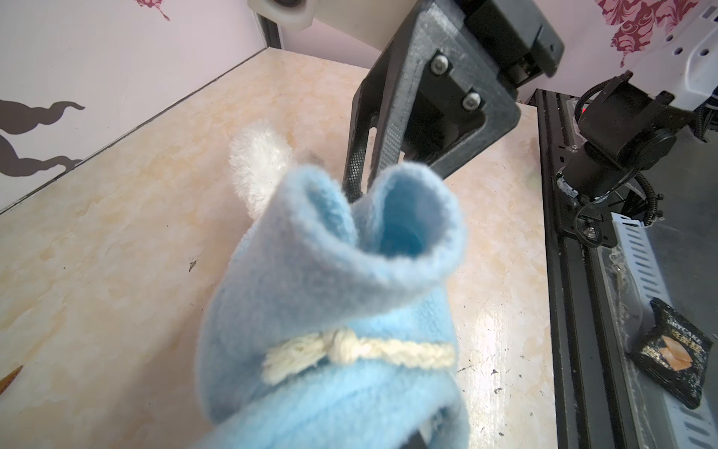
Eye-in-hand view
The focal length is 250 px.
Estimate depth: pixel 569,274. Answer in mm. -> About 314 millimetres from the camera.
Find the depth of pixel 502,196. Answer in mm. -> I'd estimate 391 millimetres.
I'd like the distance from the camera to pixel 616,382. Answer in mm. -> Roughly 245 millimetres from the viewpoint.
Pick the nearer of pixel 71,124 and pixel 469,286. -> Pixel 469,286 is nearer the lens.
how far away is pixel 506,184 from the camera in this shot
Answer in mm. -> I'd estimate 408 millimetres.
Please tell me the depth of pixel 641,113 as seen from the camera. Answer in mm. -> I'd say 273 millimetres.
